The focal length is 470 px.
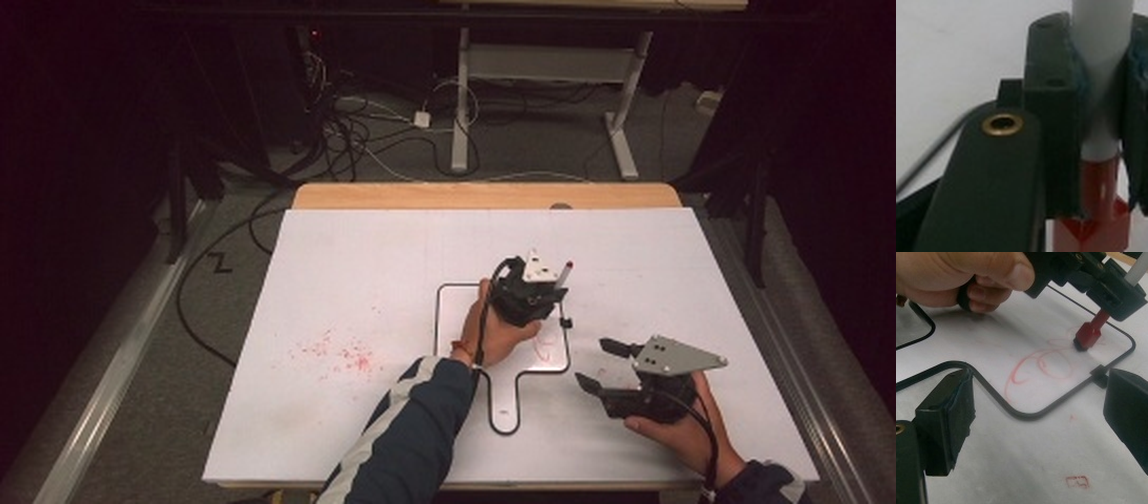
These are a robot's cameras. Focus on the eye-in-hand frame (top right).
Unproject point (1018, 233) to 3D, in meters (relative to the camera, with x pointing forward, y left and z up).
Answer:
(0.045, 0.000, -0.010)

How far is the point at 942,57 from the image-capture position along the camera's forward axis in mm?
183

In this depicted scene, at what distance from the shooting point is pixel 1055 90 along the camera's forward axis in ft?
0.205

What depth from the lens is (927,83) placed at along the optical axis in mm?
177

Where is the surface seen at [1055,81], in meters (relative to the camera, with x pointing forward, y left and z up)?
(0.064, -0.005, 0.006)

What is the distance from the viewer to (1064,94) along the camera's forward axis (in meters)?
0.062

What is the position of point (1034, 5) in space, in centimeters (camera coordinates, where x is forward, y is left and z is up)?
(19.6, -0.5, 5.1)

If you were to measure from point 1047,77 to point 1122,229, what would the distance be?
0.055 meters

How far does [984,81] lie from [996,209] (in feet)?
0.427

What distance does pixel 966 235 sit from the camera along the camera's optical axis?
0.045 m

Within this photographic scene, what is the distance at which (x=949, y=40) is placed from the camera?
188 millimetres

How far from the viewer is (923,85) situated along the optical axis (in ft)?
0.578

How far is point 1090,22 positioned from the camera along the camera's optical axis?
0.071 metres

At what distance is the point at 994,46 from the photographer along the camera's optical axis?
0.605ft
